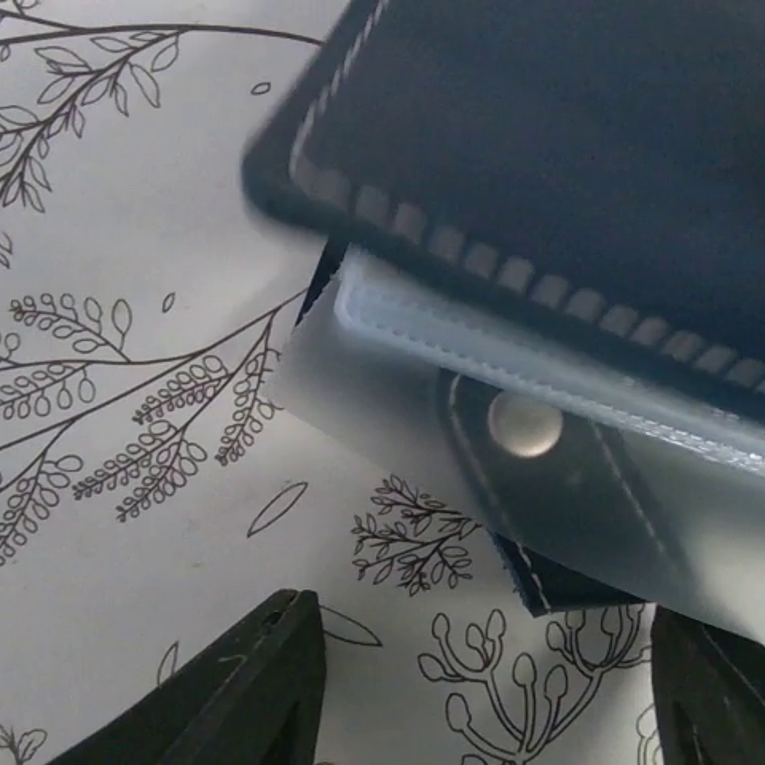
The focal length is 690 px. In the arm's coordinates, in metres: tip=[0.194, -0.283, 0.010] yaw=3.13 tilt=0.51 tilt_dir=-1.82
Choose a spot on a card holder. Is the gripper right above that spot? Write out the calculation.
Card holder: at (628, 144)
Going straight down, the gripper lands at: (485, 617)
Offset right in the image ≈ 0.009 m
Offset up in the image ≈ 0.055 m
Image right, in the arm's axes = (cos(yaw), sin(yaw)) = (cos(3.13), sin(3.13)) = (-1.000, 0.012)
Image up, in the arm's axes = (-sin(yaw), cos(yaw)) = (-0.012, -1.000)
Move = offset right * image right + offset up * image up = 0.009 * (-1.000, 0.012) + 0.055 * (-0.012, -1.000) = (-0.010, -0.055) m
New position = tip + move = (0.194, -0.283) + (-0.010, -0.055) = (0.184, -0.338) m
Distance to move = sqrt((-0.010)^2 + (-0.055)^2) = 0.056 m
Lined up (within 0.02 m)? 0.056 >= 0.02, so no
